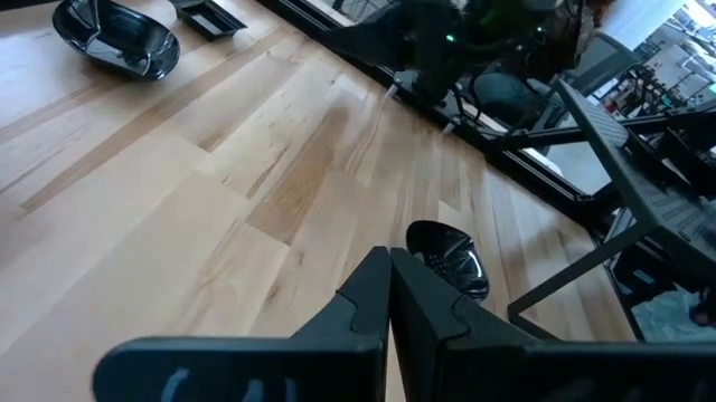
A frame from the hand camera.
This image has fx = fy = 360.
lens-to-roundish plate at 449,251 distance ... 350 millimeters.
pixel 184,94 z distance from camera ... 318 millimeters.
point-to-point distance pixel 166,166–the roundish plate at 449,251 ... 254 millimeters.
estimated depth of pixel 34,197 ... 200 millimeters.
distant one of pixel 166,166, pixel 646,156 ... Pixel 646,156.
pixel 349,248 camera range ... 303 millimeters.
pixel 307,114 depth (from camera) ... 401 millimeters.
